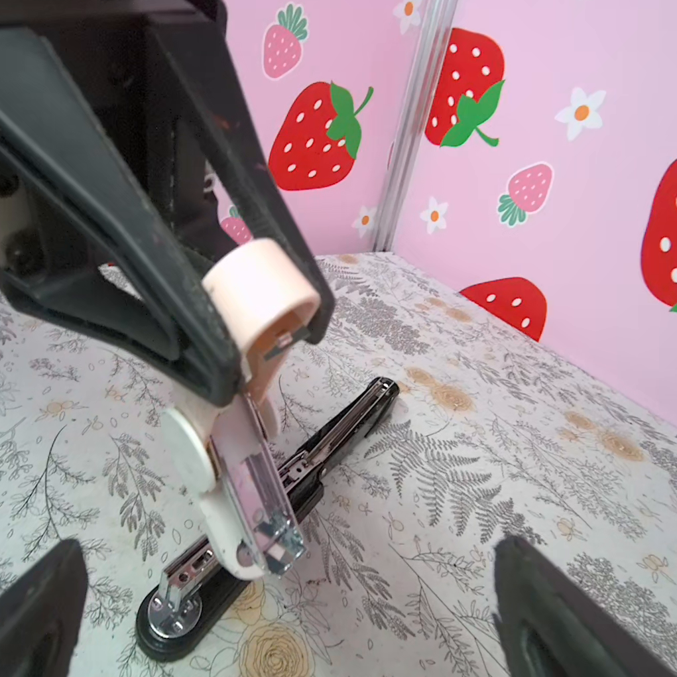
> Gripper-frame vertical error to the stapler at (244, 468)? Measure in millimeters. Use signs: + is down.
-6
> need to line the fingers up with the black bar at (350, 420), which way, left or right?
right
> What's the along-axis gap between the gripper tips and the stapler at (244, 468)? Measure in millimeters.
20
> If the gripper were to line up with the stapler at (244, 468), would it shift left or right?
left
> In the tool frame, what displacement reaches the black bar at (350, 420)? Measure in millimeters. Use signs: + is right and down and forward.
(55, 163, 239)
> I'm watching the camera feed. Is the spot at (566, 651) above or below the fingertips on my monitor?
below
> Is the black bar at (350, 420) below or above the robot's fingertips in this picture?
above
